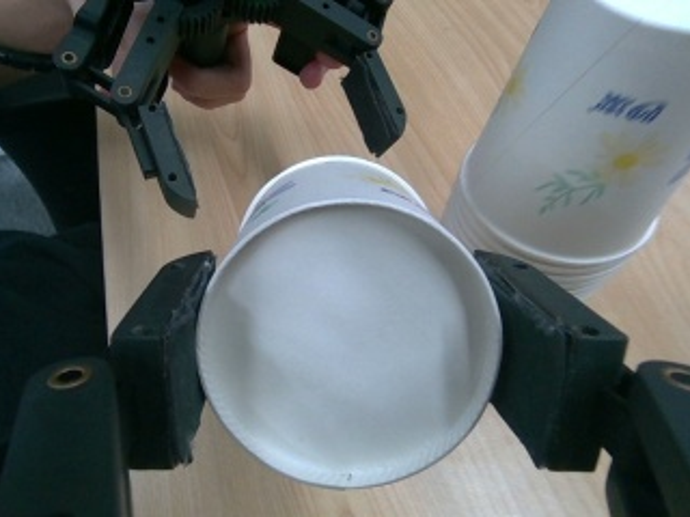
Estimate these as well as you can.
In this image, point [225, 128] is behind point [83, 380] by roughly 28.6 cm.
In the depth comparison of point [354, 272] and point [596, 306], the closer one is point [354, 272].
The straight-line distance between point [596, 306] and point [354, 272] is 23.9 cm.
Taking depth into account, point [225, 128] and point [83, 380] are 31.4 cm apart.
